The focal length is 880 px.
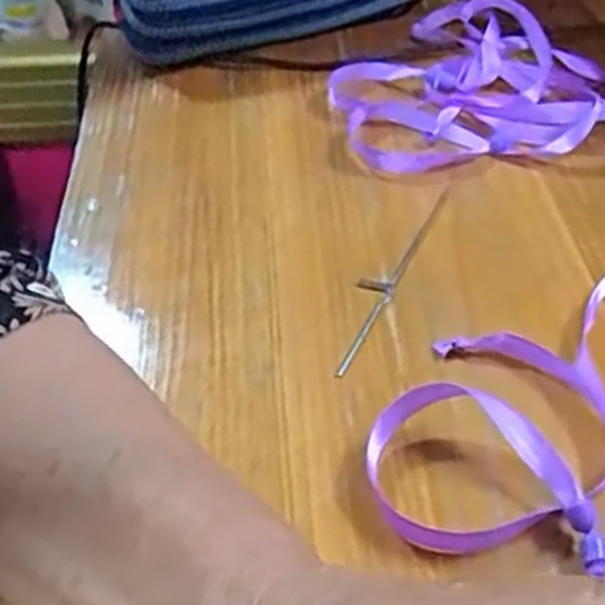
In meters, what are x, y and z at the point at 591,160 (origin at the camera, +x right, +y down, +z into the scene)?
(0.138, -0.068, 0.406)

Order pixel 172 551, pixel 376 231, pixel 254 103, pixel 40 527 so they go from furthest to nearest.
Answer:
pixel 254 103 → pixel 376 231 → pixel 40 527 → pixel 172 551

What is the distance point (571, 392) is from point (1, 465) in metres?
0.181

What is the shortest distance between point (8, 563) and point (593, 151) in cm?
31.5

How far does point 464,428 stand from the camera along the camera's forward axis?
0.292 meters

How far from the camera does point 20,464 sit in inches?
8.70

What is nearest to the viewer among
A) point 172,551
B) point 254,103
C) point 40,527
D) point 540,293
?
point 172,551

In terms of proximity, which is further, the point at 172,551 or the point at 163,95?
the point at 163,95

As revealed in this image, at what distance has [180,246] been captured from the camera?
0.386m

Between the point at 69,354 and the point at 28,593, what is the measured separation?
6.8 cm

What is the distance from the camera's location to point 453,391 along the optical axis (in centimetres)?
28.6

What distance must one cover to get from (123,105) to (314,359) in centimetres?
23.0

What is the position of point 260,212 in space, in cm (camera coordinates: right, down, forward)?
(-1.8, -4.1, 39.9)

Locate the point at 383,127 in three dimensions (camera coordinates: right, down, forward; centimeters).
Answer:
(4.1, -8.9, 43.9)

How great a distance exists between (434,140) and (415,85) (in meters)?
0.054

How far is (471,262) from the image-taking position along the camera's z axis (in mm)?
357

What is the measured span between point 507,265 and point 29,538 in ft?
0.706

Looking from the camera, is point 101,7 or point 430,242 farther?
point 101,7

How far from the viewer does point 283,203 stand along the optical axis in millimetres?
403

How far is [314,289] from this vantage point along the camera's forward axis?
0.356 meters

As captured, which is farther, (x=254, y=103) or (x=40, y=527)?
(x=254, y=103)

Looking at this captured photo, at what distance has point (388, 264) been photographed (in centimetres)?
36.2

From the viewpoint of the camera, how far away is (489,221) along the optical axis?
378 millimetres
